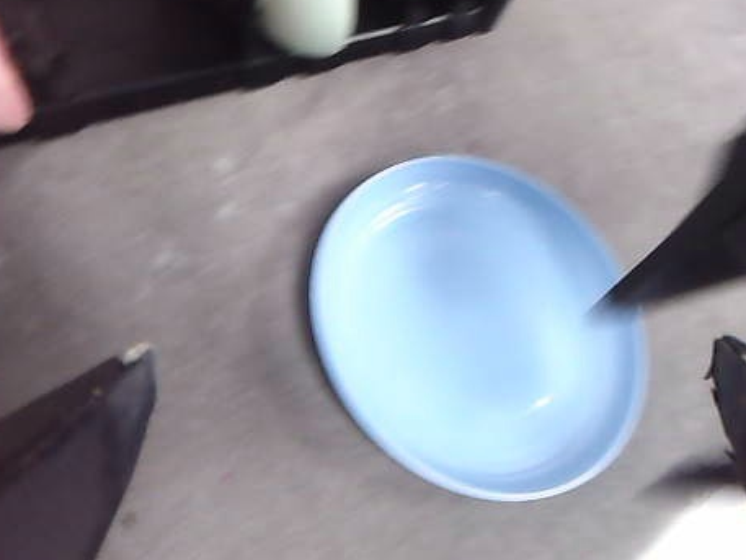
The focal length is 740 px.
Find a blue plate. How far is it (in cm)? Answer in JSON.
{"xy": [457, 273], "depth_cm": 44.5}
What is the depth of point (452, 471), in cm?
37.1
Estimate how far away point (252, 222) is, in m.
0.417
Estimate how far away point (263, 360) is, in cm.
37.9
